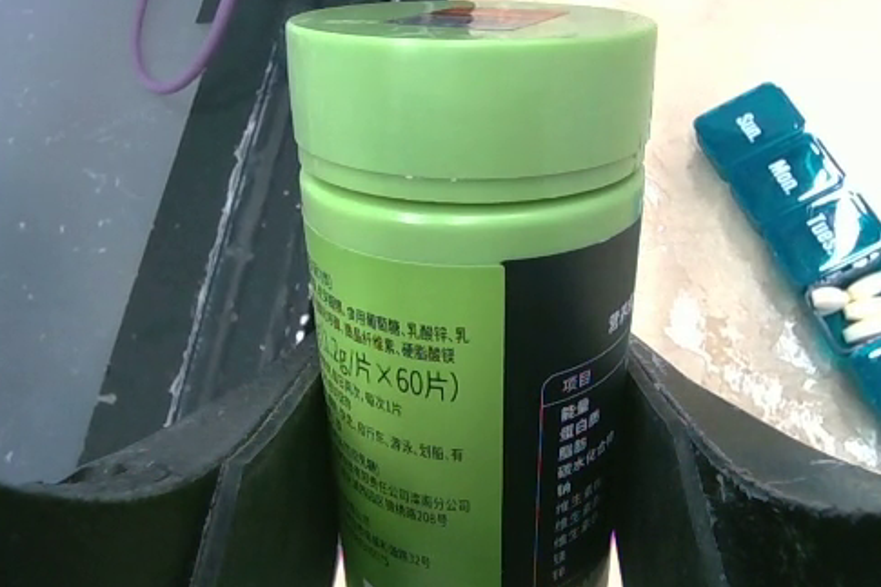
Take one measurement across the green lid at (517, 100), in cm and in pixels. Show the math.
Real span ≈ 4.4 cm
Edges: (293, 100), (651, 100)
Apparent span = 651 − 293 = 358 px
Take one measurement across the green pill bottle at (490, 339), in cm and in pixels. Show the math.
Real span ≈ 4.3 cm
Edges: (318, 339), (627, 339)
Apparent span = 627 − 318 = 309 px
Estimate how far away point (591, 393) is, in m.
0.097
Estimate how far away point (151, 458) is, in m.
0.078
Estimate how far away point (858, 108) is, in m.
0.311
